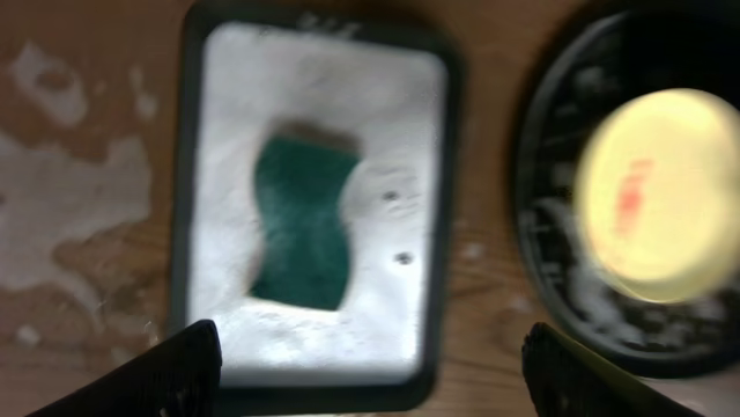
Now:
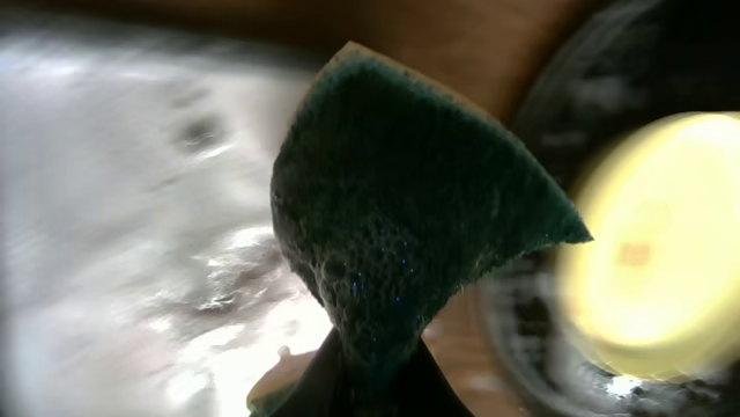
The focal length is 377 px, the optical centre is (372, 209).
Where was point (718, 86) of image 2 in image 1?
[674, 77]
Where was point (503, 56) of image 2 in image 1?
[519, 53]
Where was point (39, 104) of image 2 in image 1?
[235, 70]
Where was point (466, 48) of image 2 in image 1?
[494, 47]
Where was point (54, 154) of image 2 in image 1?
[239, 101]
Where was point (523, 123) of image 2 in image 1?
[536, 97]
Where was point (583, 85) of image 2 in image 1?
[576, 72]
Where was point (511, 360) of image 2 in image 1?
[541, 282]
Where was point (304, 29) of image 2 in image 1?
[392, 32]
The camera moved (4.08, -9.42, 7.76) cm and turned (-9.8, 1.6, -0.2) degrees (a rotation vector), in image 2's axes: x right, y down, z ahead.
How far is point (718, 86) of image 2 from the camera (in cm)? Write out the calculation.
Match in image 1: (674, 77)
Lens distortion: small
With the camera's turn undone = (674, 77) rotated by (9.8, -1.6, 0.2) degrees = (680, 4)
Shift in y = 4 - 86 = -82 px
Pixels from centre = 4 - 209 = -205 px
Depth = (focal length · move down - pixels from centre · move ahead) / shift = (377 · (-9.42) - (-205) · 7.76) / (-82) = (-3551.34 - (-1590.8)) / (-82) = -1960.54 / (-82) = 23.9 cm
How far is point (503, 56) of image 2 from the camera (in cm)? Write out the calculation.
Match in image 1: (519, 53)
Lens distortion: small
With the camera's turn undone = (519, 53) rotated by (9.8, -1.6, 0.2) degrees = (521, -26)
Shift in y = -26 - 56 = -82 px
Pixels from centre = -26 - 209 = -235 px
Depth = (focal length · move down - pixels from centre · move ahead) / shift = (377 · (-9.42) - (-235) · 7.76) / (-82) = (-3551.34 - (-1823.6)) / (-82) = -1727.74 / (-82) = 21.1 cm
